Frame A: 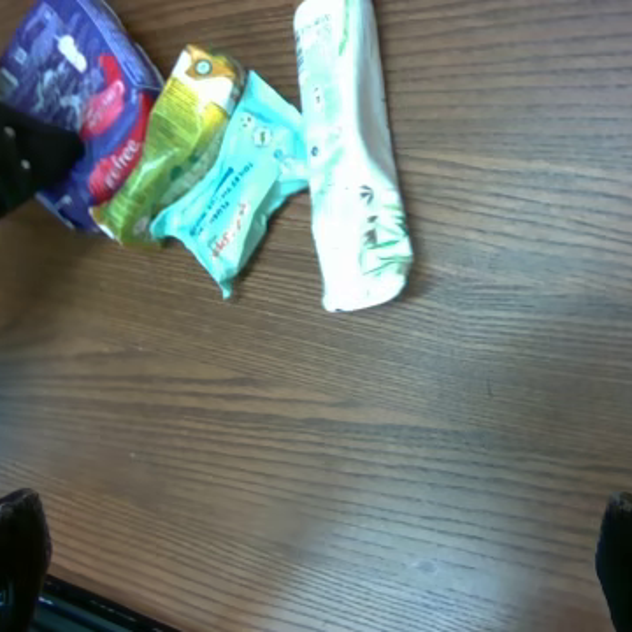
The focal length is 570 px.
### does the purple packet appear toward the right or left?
left

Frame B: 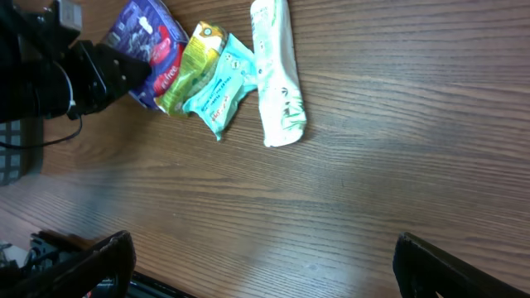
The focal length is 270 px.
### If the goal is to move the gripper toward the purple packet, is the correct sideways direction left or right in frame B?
left

